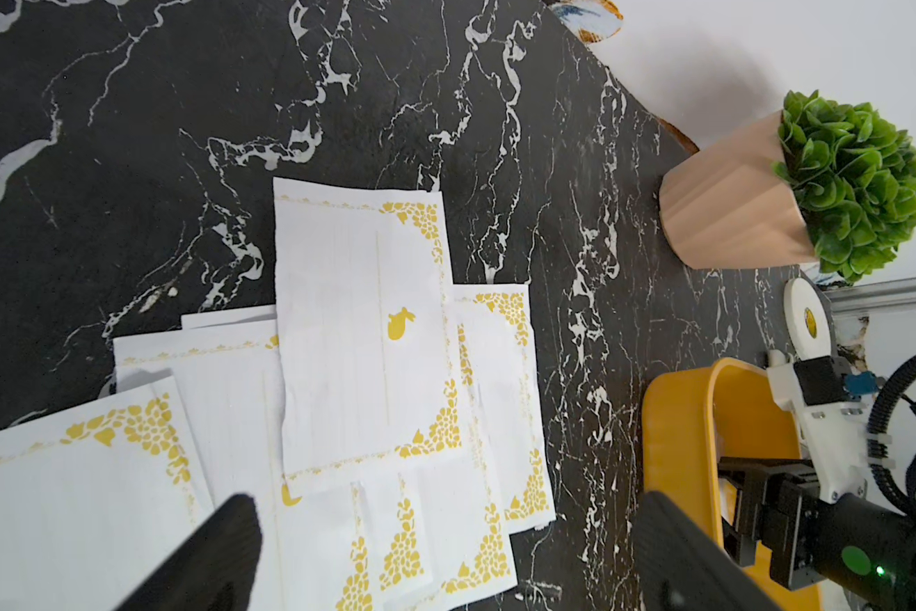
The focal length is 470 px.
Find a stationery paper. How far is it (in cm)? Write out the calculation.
Position in the image: (364, 285)
Edges: (282, 336), (455, 329)
Apparent size = √((455 − 282)² + (336 − 329)²) = 173 px
Actual size ≈ 9.3 cm
Distance = focal length × actual size ÷ apparent size = 470 × 9.3 ÷ 173 = 25.3 cm
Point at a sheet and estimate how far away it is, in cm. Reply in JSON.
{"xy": [489, 308], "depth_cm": 31.1}
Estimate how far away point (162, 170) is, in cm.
21.9
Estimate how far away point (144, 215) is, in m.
0.211
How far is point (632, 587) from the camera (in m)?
0.344
